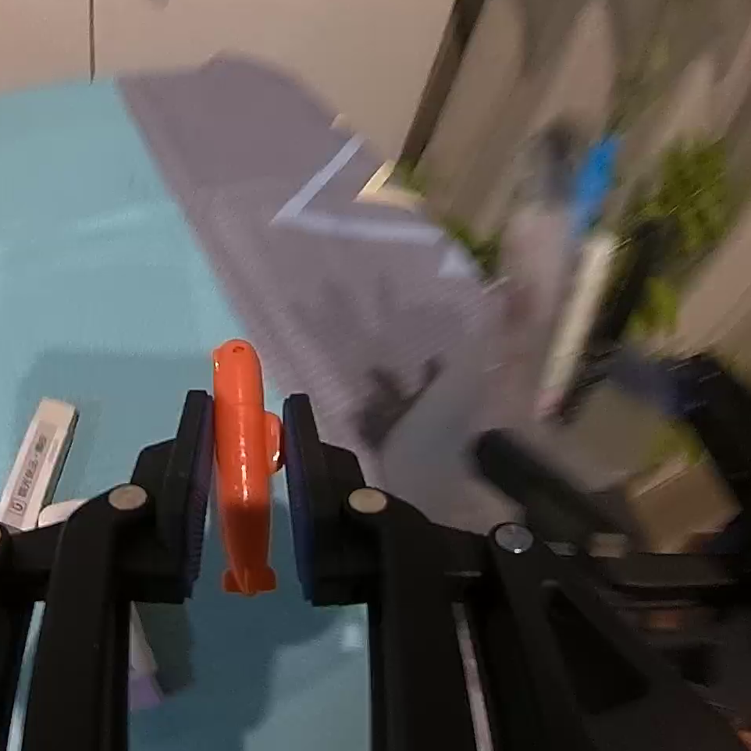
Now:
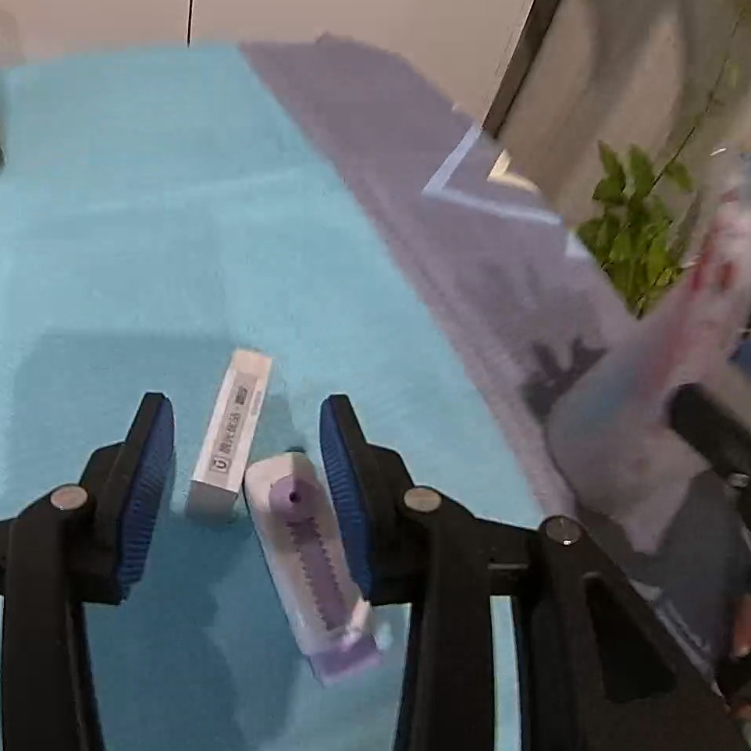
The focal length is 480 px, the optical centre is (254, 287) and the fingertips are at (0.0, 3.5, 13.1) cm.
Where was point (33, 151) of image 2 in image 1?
out of view
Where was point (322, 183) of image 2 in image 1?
[166, 218]
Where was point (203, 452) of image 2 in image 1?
[4, 494]
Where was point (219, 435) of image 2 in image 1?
[18, 480]
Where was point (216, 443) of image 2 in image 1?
[15, 488]
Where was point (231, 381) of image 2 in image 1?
[33, 430]
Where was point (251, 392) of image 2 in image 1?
[49, 440]
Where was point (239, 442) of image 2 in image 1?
[34, 487]
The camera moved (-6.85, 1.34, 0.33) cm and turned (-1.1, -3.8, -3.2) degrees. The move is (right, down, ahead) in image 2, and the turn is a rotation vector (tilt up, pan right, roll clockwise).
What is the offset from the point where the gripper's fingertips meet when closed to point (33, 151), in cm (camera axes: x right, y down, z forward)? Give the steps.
Same point in image 1: out of view, so can't triangulate
Depth ≈ 24.9 cm
Right of the camera ≈ -12.8 cm
Down from the camera ≈ -7.9 cm
From the fingertips = (right, down, depth) − fingertips = (-12.8, -7.9, 24.9) − (0.0, 3.5, 13.1) = (-12.8, -11.4, 11.8) cm
Between the fingers? no
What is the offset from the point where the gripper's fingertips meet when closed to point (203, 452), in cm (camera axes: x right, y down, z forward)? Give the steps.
Same point in image 1: (4, 494)
Lens distortion: too large to triangulate
Depth ≈ 14.9 cm
Right of the camera ≈ -1.7 cm
Down from the camera ≈ 5.4 cm
From the fingertips = (right, down, depth) − fingertips = (-1.7, 5.4, 14.9) − (0.0, 3.5, 13.1) = (-1.7, 1.9, 1.8) cm
Between the fingers? no
